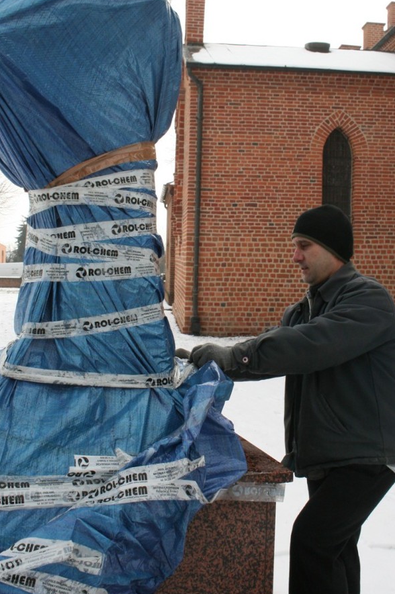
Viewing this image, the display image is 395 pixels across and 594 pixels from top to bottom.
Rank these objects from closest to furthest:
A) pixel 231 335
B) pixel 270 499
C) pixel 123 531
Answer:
1. pixel 123 531
2. pixel 270 499
3. pixel 231 335

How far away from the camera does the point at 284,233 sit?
39.7 feet

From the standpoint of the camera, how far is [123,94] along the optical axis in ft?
5.91

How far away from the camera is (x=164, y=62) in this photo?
6.13ft

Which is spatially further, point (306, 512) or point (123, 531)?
point (306, 512)

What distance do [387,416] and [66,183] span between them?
52.5 inches

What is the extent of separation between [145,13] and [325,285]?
1.15 meters

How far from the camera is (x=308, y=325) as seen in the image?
2097 mm

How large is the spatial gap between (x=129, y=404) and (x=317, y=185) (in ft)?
36.2

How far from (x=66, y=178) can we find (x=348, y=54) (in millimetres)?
14153

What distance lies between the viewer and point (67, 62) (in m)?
1.72

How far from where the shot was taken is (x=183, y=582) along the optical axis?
1.91 metres

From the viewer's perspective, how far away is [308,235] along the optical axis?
2348 mm

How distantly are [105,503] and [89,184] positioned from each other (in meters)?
0.87

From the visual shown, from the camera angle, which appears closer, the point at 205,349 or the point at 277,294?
the point at 205,349

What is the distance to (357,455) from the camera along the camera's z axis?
2.16 metres

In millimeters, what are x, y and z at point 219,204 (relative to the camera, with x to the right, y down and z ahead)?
(421, -1786, 12021)

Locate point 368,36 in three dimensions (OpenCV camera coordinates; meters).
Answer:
(7.44, -11.34, 26.75)

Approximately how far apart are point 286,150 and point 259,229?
1.65m

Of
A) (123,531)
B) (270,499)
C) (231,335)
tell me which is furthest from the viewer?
(231,335)

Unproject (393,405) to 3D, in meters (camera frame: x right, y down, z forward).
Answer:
(0.69, 0.38, 2.20)

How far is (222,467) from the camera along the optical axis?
180 centimetres

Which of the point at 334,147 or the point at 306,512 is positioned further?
the point at 334,147
